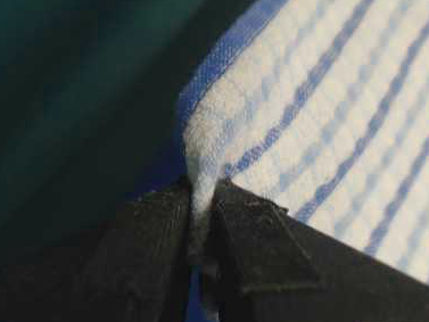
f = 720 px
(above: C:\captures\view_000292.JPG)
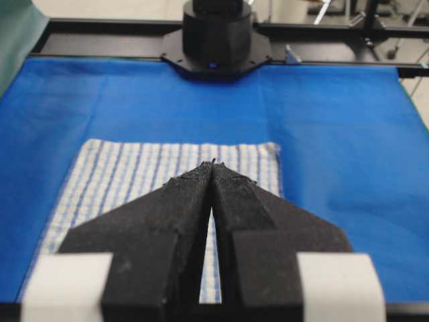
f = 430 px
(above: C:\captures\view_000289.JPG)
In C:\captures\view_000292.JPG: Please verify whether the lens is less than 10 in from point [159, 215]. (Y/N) Y
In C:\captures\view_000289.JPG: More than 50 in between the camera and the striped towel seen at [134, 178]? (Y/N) N
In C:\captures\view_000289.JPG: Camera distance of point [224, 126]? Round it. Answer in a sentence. It's about 25 in away.
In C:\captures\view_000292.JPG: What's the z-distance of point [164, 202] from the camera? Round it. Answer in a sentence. The camera is 6 in from point [164, 202].
